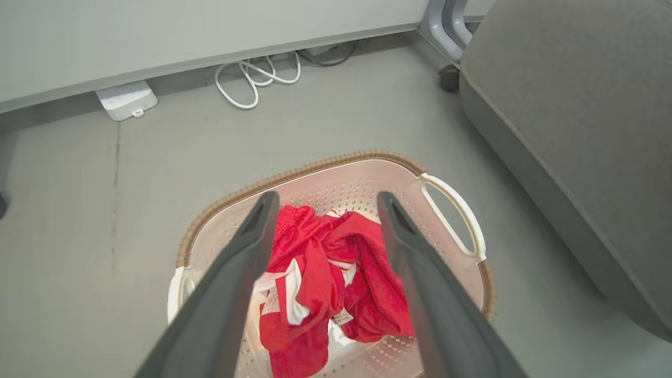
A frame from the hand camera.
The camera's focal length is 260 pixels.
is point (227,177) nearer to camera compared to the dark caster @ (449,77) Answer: Yep
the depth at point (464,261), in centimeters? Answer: Maybe 28.1 cm.
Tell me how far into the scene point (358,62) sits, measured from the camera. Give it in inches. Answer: Close to 25.8 in.
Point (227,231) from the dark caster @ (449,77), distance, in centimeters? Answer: roughly 59.6 cm
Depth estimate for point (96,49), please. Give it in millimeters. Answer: Depth: 403 mm.
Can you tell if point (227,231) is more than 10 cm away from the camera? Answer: Yep
